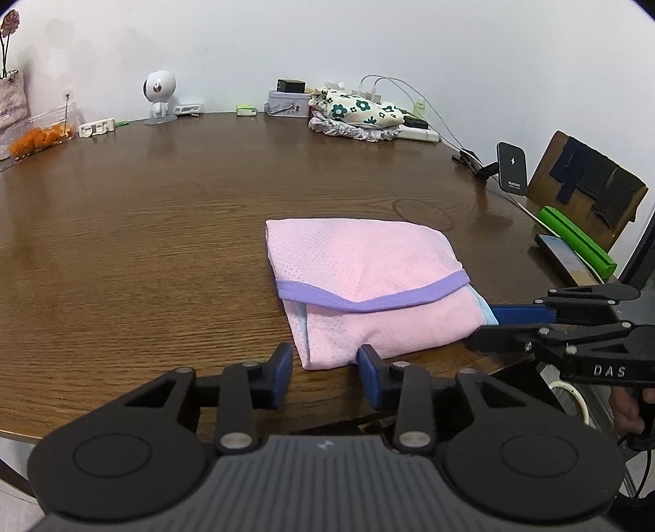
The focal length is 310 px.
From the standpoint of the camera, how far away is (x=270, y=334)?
185 mm

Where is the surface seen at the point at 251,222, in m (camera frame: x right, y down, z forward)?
(-0.071, -0.051, 0.284)

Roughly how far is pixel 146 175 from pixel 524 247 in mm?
513

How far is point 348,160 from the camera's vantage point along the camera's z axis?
46.6 centimetres

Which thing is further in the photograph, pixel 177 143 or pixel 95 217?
pixel 177 143

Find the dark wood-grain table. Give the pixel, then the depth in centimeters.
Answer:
[143,246], 23.3 centimeters

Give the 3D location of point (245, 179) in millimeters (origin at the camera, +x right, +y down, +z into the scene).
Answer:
(-100, -120, 360)

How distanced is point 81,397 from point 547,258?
49.1 centimetres

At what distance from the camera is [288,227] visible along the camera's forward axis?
22.0cm

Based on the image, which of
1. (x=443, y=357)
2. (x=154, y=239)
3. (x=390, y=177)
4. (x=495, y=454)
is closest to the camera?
(x=495, y=454)

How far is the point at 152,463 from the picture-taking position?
0.150 feet

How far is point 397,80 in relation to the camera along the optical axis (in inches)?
29.89

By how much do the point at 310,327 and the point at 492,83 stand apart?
44.10 inches

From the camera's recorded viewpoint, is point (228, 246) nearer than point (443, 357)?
No

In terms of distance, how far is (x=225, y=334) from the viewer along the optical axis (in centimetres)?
18.0

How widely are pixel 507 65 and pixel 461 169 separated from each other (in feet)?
2.25

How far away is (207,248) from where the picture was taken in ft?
0.80

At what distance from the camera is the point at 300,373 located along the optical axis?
0.545 ft
